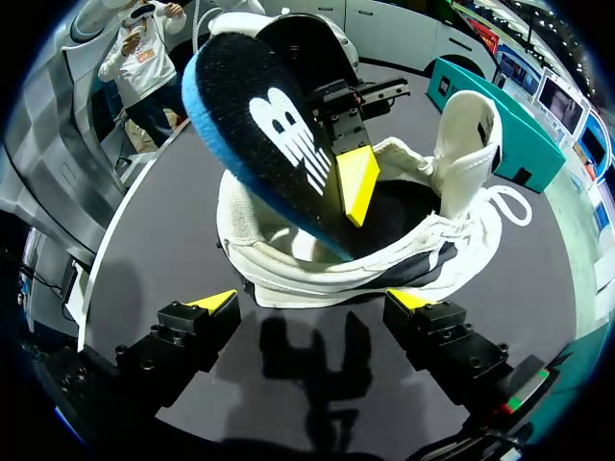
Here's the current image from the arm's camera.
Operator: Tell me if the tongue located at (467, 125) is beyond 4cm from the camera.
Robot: yes
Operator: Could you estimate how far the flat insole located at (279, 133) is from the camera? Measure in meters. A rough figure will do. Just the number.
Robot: 0.06
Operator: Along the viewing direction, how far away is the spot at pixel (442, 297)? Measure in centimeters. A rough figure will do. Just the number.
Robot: 16
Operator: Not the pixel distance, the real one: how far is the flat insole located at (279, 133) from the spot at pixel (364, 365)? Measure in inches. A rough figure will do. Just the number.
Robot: 7
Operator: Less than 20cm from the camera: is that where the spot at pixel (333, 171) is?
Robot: yes
